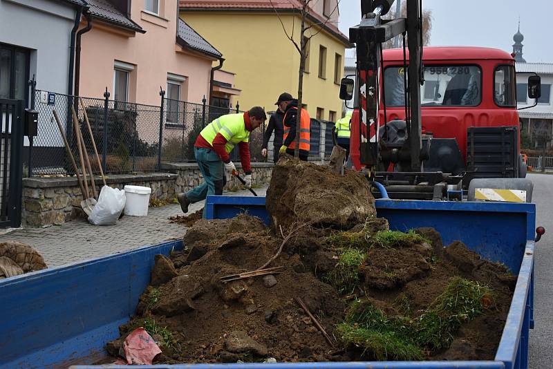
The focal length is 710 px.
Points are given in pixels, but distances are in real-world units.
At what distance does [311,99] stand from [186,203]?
20.0 metres

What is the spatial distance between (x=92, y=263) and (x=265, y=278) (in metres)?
0.92

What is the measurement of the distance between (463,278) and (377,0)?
339 cm

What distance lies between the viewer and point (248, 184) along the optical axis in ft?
34.1

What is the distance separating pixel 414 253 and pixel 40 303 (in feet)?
6.81

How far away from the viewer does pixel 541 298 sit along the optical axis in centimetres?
700

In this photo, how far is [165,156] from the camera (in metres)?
14.0

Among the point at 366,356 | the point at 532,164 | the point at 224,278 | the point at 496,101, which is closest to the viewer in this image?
the point at 366,356

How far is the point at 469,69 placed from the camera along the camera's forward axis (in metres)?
8.84

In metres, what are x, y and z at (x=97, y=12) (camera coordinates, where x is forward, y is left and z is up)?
(15.30, 3.85, 3.72)

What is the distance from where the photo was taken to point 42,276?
3.20 m

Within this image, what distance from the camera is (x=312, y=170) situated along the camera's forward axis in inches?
204

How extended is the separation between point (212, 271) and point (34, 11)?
10782mm

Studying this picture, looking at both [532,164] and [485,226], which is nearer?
[485,226]

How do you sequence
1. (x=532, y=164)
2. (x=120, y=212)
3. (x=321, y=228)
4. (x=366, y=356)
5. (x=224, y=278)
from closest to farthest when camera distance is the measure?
1. (x=366, y=356)
2. (x=224, y=278)
3. (x=321, y=228)
4. (x=120, y=212)
5. (x=532, y=164)

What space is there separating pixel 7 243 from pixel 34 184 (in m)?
4.85

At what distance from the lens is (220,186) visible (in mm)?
9875

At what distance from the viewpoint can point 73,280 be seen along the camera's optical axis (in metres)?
3.40

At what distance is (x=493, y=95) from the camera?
873 cm

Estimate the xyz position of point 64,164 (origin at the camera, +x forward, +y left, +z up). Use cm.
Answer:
(1079, 322, 31)

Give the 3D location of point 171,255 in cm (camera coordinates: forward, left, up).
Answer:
(450, 67, -45)

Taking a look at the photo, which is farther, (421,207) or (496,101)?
(496,101)

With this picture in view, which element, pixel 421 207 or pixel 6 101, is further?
pixel 6 101
